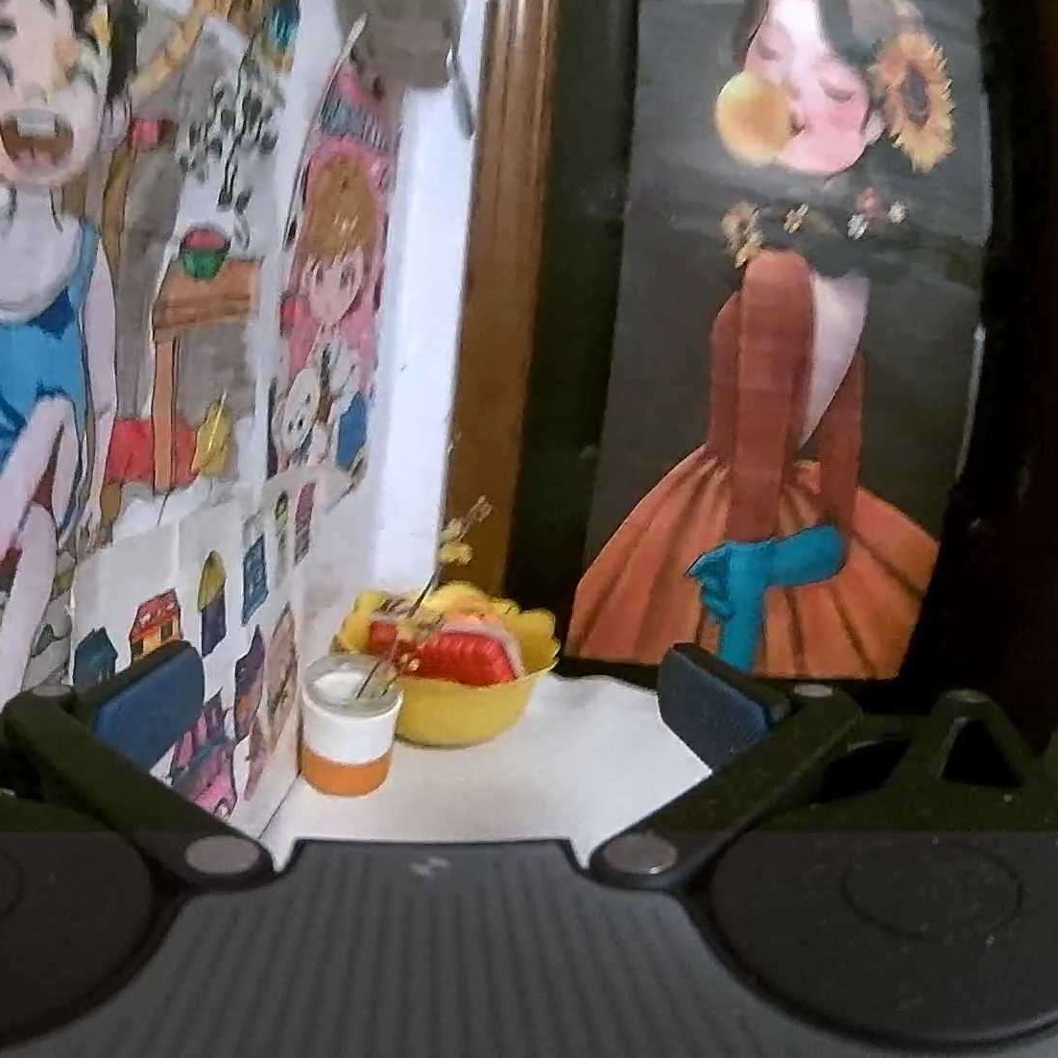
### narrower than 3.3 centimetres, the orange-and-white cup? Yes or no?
no

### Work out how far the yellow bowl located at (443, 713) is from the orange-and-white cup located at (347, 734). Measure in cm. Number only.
10.9

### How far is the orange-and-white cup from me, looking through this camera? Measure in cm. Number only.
55.2

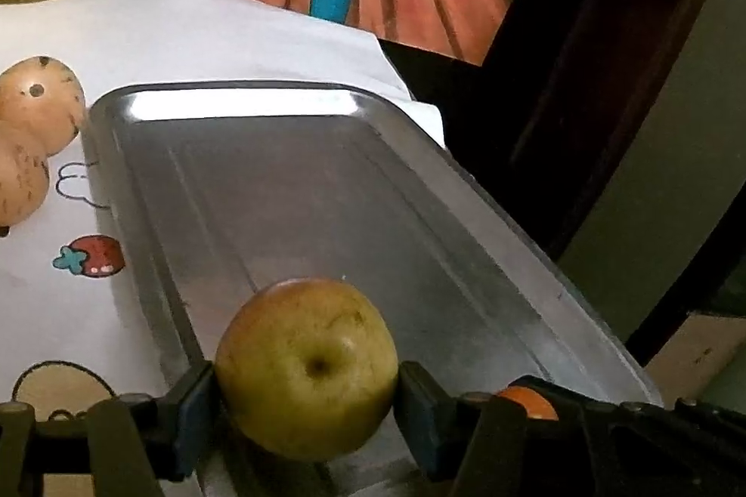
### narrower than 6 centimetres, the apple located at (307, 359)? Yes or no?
yes

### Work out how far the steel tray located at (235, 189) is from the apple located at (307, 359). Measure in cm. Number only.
17.3

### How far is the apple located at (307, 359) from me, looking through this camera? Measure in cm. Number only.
12.6

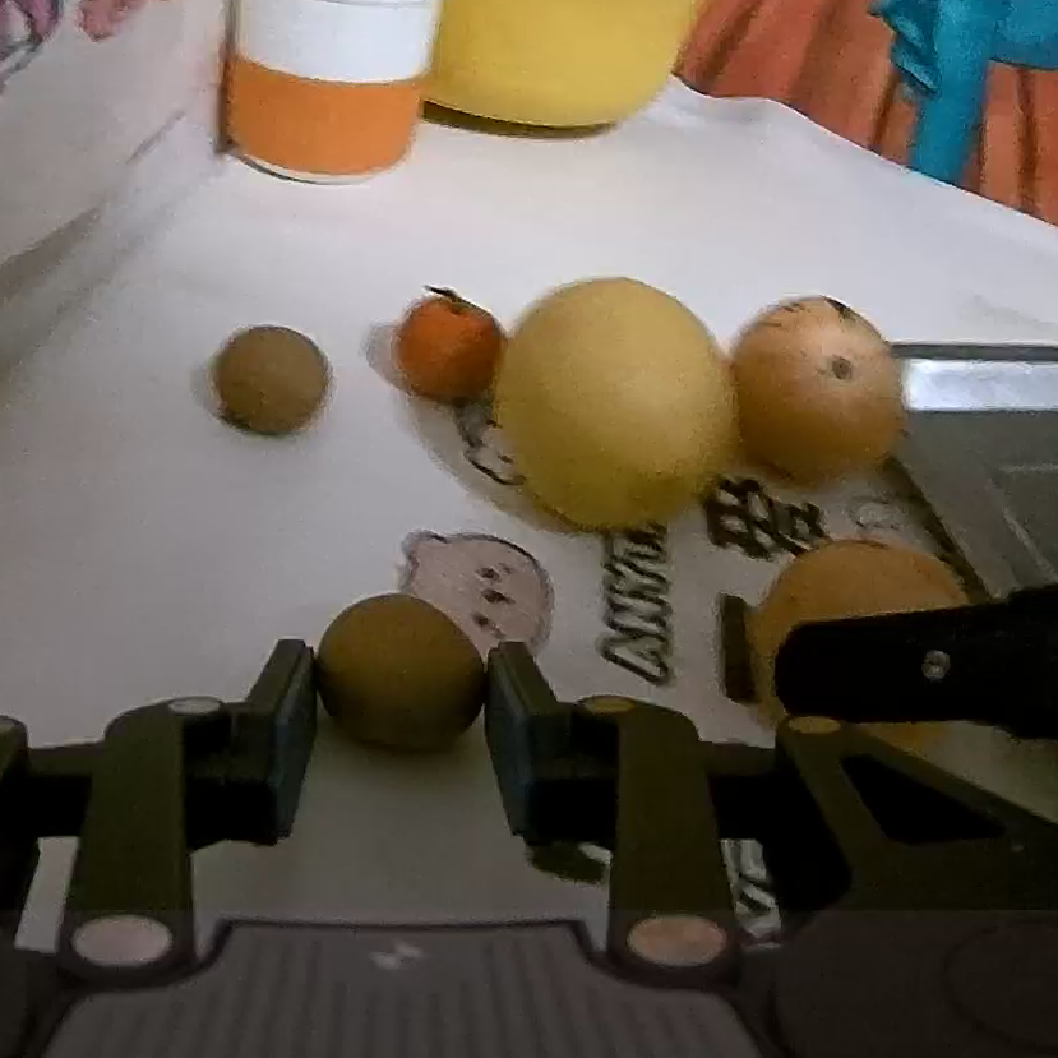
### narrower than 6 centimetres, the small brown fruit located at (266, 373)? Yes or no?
yes

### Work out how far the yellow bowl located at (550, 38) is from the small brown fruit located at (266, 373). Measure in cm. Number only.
24.8

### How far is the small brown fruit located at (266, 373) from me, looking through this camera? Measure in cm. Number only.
22.4

